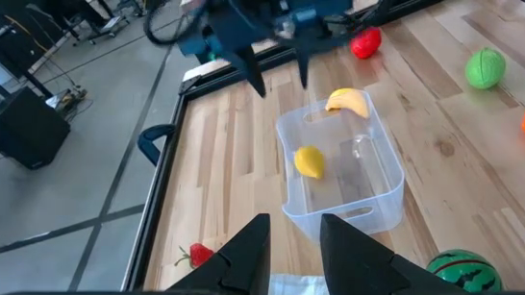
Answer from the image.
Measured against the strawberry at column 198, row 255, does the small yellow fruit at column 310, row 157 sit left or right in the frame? right
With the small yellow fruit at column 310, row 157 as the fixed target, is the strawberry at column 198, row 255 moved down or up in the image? up
